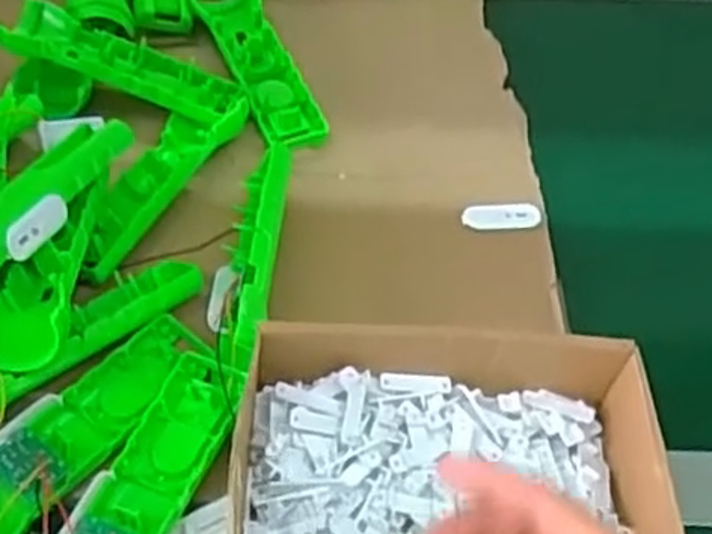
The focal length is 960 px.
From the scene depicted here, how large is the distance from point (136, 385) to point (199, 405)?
4.6 centimetres

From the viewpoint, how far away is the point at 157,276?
543mm

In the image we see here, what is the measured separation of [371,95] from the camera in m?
0.680

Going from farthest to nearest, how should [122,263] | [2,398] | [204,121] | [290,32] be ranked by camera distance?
[290,32]
[204,121]
[122,263]
[2,398]

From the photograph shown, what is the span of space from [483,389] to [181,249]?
21.5cm

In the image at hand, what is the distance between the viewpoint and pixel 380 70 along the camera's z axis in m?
0.696

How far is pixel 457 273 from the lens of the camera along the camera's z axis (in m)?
0.587

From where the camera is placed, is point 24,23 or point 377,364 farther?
point 24,23

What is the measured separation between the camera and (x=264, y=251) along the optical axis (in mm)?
546

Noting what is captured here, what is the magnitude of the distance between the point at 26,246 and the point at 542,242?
31.2cm

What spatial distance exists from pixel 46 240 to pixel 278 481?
186mm

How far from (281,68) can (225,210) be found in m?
0.122

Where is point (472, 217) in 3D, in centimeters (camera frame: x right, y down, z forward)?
(7.5, -3.2, 62.1)

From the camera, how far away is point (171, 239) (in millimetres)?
601

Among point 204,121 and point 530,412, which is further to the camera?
point 204,121

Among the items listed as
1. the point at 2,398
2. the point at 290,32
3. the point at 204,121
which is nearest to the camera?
the point at 2,398

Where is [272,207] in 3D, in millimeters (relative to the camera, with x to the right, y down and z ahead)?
(-50, -36, 571)

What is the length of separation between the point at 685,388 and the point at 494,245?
9.15 inches

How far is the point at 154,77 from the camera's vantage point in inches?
25.37

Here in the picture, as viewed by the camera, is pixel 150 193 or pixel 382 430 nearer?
pixel 382 430

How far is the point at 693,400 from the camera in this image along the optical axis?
725mm

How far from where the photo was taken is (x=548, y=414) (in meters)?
0.495

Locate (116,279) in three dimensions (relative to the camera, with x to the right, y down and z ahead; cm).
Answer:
(-13.9, 0.7, 55.1)
